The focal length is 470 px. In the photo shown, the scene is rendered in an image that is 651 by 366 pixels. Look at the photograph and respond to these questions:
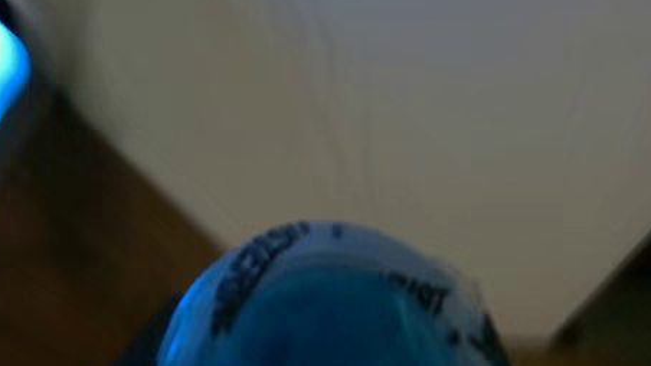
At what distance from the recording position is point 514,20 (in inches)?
7.36

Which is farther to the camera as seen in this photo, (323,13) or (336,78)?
(336,78)

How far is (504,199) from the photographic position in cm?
33.1

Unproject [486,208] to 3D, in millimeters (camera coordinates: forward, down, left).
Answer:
(345, 17, -113)

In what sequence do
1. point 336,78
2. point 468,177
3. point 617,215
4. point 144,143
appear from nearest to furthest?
point 336,78
point 144,143
point 468,177
point 617,215

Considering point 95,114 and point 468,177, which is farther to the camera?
point 468,177

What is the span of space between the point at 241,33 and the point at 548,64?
0.134 metres

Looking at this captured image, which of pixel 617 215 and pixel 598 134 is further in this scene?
pixel 617 215

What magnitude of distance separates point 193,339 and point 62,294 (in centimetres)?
22.1

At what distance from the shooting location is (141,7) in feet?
0.593

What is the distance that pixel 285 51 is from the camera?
204mm

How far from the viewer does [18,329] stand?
22.0 cm

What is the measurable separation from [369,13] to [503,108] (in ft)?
0.311

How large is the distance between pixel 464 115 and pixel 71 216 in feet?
0.730

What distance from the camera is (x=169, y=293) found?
0.353m

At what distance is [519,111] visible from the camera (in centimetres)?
24.2

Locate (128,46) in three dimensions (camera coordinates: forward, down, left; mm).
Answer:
(201, -62, 89)

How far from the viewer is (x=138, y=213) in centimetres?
31.8

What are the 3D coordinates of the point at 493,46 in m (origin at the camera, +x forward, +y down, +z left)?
(0.201, -0.058, -0.070)

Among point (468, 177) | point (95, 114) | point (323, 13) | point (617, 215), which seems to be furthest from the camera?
point (617, 215)

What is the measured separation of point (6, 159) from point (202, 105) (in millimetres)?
99

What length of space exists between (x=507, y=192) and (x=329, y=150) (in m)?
0.127

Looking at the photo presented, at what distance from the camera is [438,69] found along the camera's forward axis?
0.705 feet
